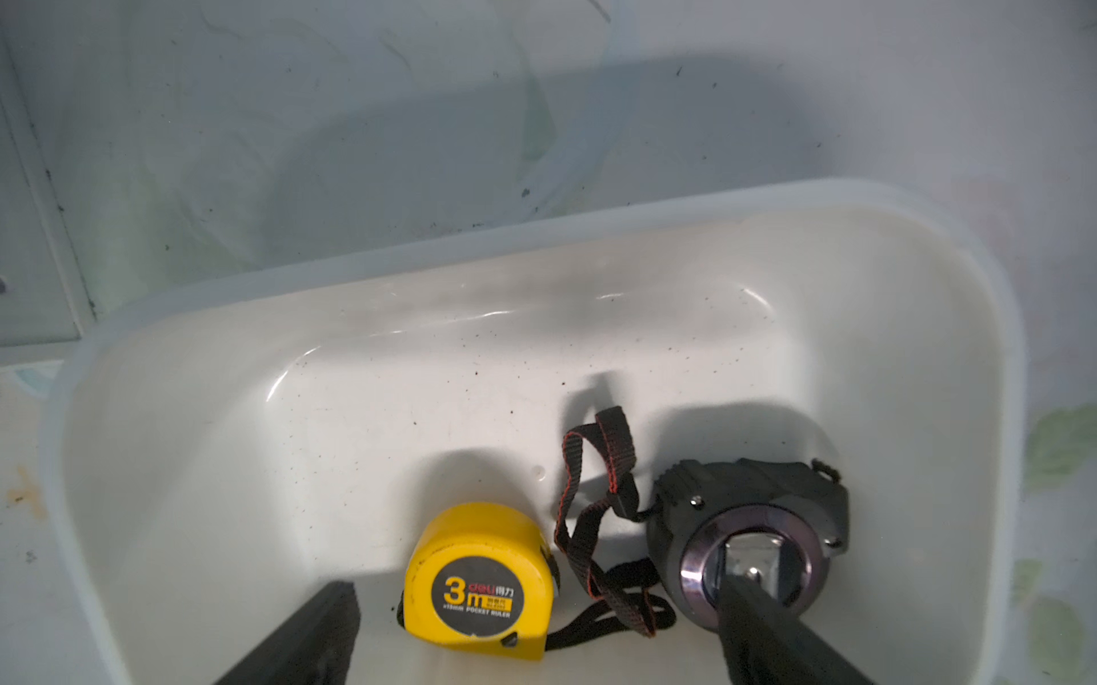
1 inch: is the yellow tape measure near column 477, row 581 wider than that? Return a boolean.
true

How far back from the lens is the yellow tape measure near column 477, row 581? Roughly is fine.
6 inches

